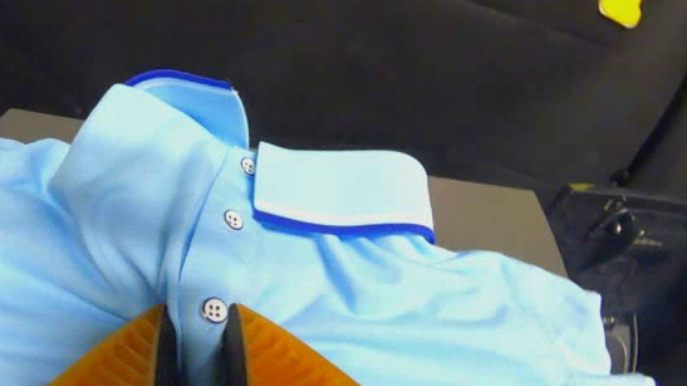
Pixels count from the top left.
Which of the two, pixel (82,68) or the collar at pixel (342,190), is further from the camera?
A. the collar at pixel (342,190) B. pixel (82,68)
B.

